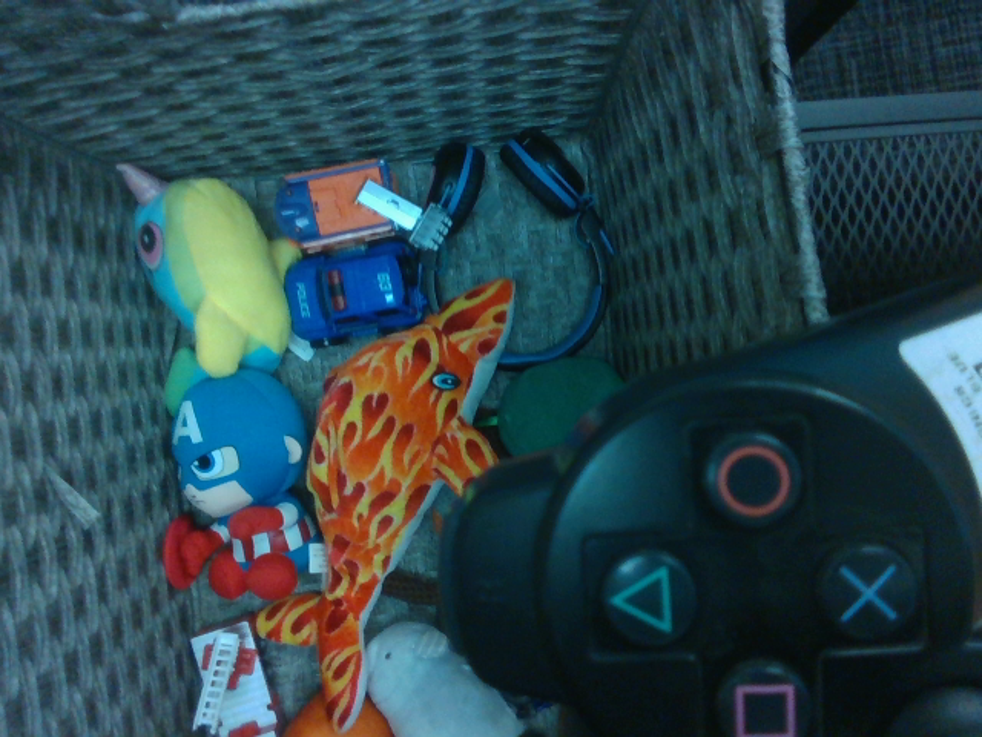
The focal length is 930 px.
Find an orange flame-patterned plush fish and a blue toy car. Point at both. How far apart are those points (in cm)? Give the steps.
Orange flame-patterned plush fish: pixel (396, 438), depth ~ 61.7 cm
Blue toy car: pixel (346, 295), depth ~ 64.9 cm
Offset in the image plane ~ 10.4 cm
Depth offset = 64.9 - 61.7 = 3.2 cm
Distance = sqrt(offset in the image plane**2 + depth offset**2) = sqrt(10.4**2 + 3.2**2) = 10.9 cm
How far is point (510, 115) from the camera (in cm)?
61.2
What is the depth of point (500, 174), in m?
0.68
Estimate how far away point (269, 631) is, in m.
0.69
